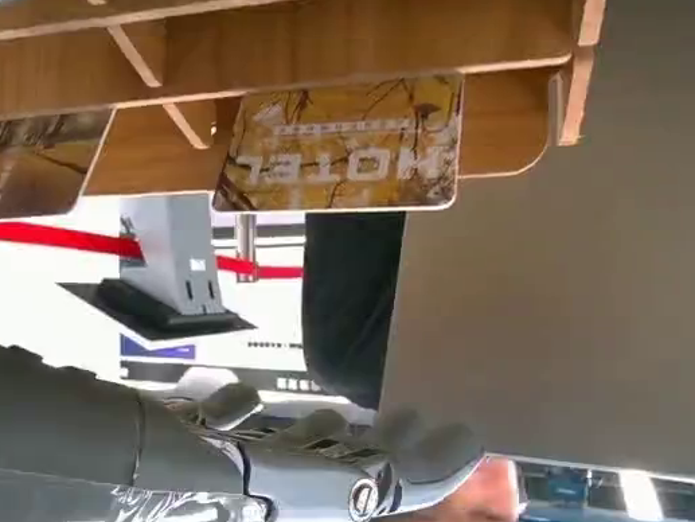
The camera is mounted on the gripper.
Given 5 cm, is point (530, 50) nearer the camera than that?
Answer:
no
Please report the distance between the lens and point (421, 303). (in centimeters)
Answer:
It's about 22.9 cm away.
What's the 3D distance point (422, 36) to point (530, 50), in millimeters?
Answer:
Roughly 21 mm.
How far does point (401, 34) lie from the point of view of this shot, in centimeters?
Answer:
Close to 12.2 cm.
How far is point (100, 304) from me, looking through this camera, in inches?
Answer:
Around 51.4 in.
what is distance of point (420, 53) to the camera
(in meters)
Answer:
Estimated at 0.120 m.
